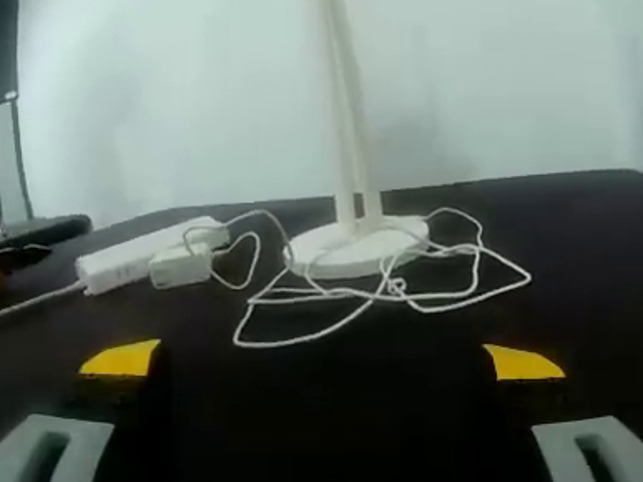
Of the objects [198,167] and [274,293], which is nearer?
[274,293]

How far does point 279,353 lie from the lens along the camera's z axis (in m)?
0.20

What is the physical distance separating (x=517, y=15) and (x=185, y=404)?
0.68 metres

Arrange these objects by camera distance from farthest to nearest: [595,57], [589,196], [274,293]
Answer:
[595,57]
[589,196]
[274,293]

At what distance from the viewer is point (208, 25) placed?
0.73 m

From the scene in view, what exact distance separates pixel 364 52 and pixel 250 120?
0.31 meters

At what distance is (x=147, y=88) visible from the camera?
0.91m

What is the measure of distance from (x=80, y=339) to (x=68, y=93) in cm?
152.5

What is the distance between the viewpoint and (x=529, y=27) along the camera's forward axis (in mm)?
439

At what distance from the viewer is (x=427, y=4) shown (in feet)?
1.66

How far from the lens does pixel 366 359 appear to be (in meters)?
0.18

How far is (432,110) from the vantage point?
0.58 metres

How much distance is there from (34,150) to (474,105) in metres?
2.36

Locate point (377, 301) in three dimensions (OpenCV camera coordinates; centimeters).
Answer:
(3.9, 4.3, 24.1)

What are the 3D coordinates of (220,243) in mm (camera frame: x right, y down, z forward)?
(-133, 5, 450)

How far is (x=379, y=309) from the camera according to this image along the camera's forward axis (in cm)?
23.0

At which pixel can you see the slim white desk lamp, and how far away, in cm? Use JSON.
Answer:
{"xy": [339, 87], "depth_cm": 30.6}

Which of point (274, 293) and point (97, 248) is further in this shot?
point (97, 248)

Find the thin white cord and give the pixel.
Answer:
(363,295)
